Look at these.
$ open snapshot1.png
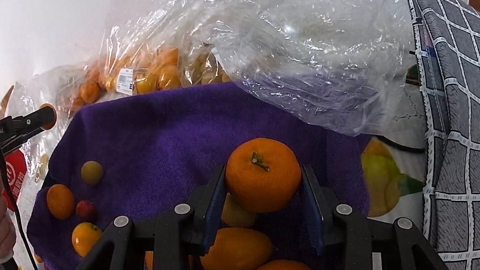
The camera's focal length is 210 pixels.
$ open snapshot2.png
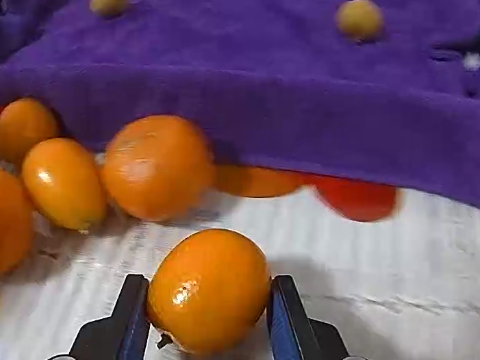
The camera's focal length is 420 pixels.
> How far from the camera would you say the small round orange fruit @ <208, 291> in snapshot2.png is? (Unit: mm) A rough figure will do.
103
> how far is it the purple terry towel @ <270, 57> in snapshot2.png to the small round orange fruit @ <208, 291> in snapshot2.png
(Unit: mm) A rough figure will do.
156
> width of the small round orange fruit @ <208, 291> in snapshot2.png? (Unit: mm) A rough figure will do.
30
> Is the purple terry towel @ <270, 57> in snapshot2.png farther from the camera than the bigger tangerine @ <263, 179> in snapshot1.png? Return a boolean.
true
